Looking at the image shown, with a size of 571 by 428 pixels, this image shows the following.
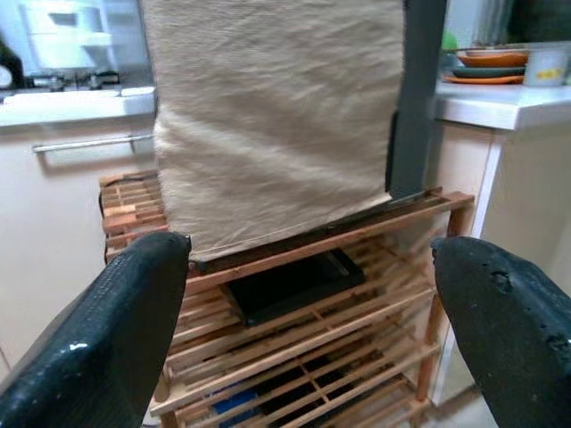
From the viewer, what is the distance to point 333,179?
1.575 feet

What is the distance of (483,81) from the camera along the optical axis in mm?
899

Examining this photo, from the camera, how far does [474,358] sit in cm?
8.2

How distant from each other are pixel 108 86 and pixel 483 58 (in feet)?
2.952

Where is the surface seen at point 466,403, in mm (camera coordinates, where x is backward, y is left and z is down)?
(-933, -466, 496)

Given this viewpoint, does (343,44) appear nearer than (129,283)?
No

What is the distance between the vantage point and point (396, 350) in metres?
0.808

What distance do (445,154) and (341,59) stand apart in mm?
350

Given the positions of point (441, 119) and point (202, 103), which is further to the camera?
point (441, 119)

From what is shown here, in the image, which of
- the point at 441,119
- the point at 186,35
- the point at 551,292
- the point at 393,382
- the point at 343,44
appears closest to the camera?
the point at 551,292

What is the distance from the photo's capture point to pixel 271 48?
382 mm

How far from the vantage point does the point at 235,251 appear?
0.448 metres

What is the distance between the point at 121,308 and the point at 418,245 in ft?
2.564

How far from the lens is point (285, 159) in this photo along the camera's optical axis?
0.436m

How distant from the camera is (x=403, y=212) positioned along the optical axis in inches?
23.22

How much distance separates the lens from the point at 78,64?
0.950 m

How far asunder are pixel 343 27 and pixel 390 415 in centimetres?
85.1

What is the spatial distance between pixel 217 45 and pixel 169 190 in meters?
0.159

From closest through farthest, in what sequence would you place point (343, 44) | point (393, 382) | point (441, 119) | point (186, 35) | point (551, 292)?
point (551, 292) → point (186, 35) → point (343, 44) → point (441, 119) → point (393, 382)

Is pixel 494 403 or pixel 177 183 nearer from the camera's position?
pixel 494 403

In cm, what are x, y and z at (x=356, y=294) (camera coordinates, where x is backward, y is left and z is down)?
(-70.0, -13.8, 16.3)

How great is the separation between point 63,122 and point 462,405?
3.750 feet

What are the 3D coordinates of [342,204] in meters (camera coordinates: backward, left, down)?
(-0.502, -0.079, -0.008)
